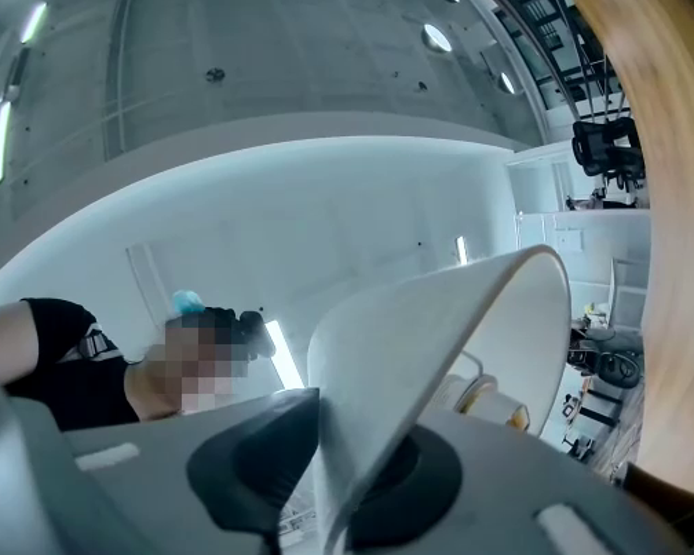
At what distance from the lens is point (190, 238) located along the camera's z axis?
1.901 m

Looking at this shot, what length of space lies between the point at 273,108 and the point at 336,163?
1.150m

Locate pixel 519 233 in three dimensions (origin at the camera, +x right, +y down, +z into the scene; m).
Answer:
(2.999, -0.772, 3.053)

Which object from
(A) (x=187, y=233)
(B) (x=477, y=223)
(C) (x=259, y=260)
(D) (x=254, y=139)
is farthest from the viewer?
(B) (x=477, y=223)

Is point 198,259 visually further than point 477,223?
No

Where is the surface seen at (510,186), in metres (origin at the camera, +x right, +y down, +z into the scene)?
(2.723, -1.509, 2.868)

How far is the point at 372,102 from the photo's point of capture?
2.794m

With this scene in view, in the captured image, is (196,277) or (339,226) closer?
(196,277)

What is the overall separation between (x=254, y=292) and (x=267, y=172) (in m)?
1.468

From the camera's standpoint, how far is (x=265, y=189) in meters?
2.298

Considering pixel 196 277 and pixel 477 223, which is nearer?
pixel 196 277

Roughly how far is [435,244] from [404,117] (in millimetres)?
2548

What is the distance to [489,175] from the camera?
3.101 meters

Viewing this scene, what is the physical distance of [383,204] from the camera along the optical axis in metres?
3.139

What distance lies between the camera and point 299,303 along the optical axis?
8.746 feet

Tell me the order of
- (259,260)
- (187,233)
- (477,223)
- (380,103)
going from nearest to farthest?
1. (187,233)
2. (259,260)
3. (380,103)
4. (477,223)

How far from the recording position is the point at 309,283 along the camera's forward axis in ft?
8.912

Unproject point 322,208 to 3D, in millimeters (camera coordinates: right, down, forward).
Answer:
(-316, -930, 2717)

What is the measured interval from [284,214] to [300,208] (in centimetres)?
23.2

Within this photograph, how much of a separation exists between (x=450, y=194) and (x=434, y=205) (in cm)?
46.0

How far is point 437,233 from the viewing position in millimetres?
3641

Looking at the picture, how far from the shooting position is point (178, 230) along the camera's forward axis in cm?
180.1

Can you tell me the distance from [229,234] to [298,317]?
4.415 feet
